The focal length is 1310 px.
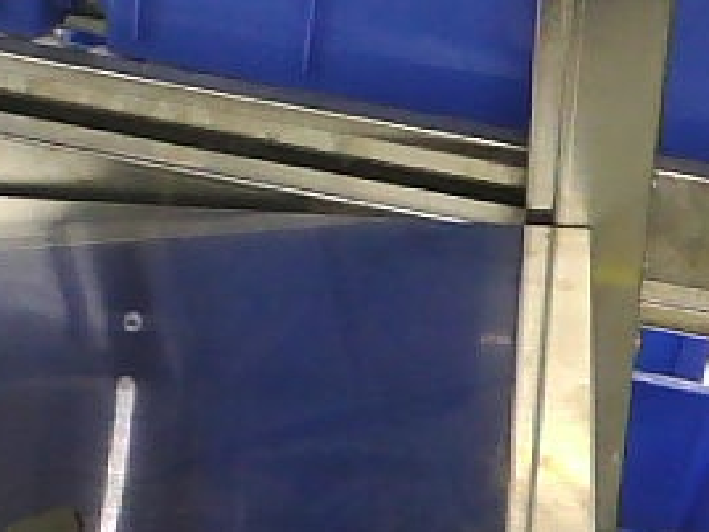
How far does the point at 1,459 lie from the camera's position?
51.9cm

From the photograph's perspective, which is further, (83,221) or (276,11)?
(276,11)

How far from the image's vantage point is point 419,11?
75.4 centimetres

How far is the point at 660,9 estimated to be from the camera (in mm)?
633

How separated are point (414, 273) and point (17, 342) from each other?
7.57 inches

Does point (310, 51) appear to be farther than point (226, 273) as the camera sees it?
Yes

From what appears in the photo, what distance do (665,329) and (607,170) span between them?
5.67 inches

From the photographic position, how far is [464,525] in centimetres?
47.9

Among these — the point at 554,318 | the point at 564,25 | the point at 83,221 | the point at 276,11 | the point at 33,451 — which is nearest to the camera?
the point at 33,451

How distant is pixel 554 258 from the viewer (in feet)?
2.172

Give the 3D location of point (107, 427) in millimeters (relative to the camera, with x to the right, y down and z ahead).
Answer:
(-101, 67, 538)

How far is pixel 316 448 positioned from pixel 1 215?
0.272m

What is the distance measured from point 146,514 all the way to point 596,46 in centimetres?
32.5

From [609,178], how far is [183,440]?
0.912ft

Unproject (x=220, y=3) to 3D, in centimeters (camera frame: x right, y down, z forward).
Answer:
(-7.7, -15.2, 77.3)

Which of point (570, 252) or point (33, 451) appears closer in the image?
point (33, 451)

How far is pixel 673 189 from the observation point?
2.406 feet

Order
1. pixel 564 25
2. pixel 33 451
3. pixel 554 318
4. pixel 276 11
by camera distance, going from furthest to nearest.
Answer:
1. pixel 276 11
2. pixel 564 25
3. pixel 554 318
4. pixel 33 451

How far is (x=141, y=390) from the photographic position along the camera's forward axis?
0.563 meters

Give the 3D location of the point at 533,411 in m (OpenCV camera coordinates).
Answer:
(0.075, 0.061, 0.544)

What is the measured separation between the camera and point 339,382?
56.7cm

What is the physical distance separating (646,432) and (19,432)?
919 mm

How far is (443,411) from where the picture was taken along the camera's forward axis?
1.789 ft
